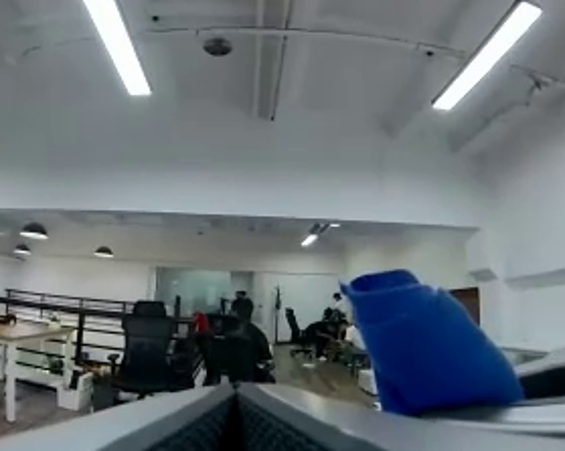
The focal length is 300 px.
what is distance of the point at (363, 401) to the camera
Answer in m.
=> 3.54 m
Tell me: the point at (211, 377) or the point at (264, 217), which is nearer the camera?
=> the point at (211, 377)
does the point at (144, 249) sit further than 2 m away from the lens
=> yes
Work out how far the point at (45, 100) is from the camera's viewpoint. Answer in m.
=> 3.15 m
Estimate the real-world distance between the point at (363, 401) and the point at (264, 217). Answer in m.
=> 2.64 m
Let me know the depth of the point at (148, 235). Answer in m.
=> 4.92 m
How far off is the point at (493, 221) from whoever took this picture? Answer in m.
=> 3.82 m
